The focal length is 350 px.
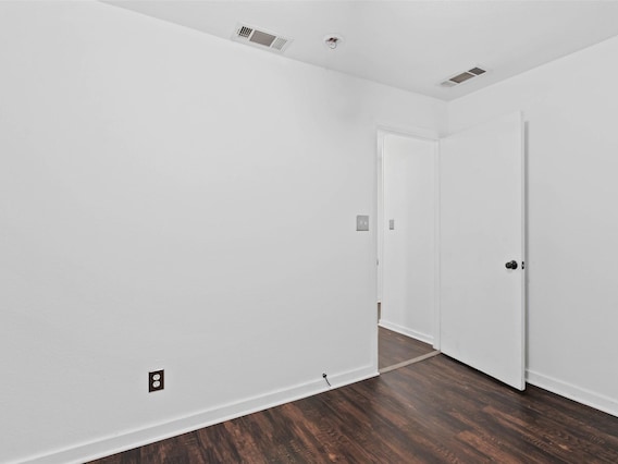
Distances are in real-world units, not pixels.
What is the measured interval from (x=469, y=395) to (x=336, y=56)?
2.64m

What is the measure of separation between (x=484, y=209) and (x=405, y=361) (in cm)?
153

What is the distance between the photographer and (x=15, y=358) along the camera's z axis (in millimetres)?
1785

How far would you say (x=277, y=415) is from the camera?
2300mm

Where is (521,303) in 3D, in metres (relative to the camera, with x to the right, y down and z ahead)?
(1.60, 0.54, 2.55)

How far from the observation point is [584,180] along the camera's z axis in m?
2.39

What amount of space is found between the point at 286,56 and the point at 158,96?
0.94 metres

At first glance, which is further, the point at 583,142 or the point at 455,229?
the point at 455,229

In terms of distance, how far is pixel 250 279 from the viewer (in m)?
2.38

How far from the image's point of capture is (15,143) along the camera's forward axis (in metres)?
1.79

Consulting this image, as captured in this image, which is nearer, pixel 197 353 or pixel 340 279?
pixel 197 353

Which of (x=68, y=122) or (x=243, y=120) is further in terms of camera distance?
(x=243, y=120)

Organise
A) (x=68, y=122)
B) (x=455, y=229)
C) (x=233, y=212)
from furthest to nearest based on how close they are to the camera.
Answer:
(x=455, y=229)
(x=233, y=212)
(x=68, y=122)

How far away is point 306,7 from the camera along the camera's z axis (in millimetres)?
1925

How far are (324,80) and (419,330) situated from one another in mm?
2724

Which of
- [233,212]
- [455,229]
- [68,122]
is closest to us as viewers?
[68,122]

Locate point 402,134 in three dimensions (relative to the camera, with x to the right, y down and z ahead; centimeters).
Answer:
(85, -88, 311)

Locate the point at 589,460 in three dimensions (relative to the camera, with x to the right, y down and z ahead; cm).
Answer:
(148, 120, 177)

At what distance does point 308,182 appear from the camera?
2.60 metres

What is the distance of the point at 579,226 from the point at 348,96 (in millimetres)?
1963

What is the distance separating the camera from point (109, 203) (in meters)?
1.99

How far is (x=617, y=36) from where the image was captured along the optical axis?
7.27 ft

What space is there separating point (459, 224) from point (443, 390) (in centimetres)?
142
